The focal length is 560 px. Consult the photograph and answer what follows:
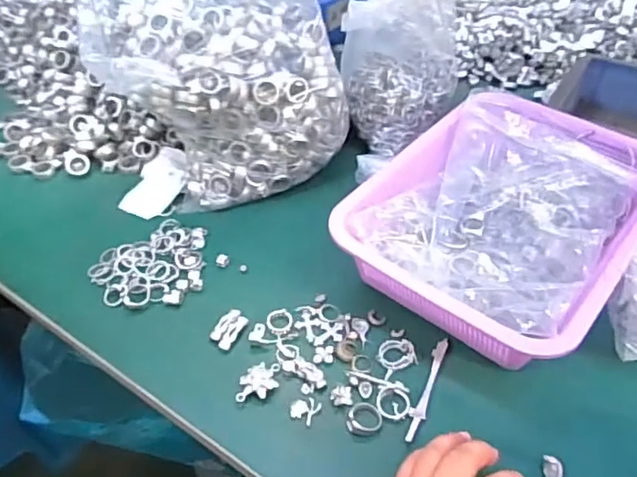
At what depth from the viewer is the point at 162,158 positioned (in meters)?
0.66

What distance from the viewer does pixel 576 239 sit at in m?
0.52

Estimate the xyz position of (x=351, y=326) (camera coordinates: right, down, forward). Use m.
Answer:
(0.030, 0.079, 0.502)

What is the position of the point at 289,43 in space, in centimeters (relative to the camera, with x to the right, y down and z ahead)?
(-2.9, -19.3, 55.3)

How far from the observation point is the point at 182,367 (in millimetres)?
485

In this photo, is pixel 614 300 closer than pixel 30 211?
Yes

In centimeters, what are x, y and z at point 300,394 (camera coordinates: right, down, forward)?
(-1.5, 12.7, 45.7)

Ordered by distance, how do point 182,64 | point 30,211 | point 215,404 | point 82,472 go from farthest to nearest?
point 82,472, point 30,211, point 182,64, point 215,404

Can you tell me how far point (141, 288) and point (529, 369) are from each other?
13.98 inches

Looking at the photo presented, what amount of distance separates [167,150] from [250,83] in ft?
0.57

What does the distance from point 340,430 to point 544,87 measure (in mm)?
558

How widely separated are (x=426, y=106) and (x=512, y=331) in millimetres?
315

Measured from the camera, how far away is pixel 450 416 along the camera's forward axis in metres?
0.44

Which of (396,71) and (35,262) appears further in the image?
(396,71)

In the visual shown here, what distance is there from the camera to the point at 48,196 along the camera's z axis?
629mm

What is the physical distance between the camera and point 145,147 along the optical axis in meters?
0.66

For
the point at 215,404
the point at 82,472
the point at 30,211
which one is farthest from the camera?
the point at 82,472

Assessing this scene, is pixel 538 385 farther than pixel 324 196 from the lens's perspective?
No

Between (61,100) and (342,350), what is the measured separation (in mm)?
478

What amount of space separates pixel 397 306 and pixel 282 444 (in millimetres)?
161

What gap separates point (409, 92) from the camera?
635 millimetres

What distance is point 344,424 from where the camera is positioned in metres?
0.44

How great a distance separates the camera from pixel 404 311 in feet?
1.69
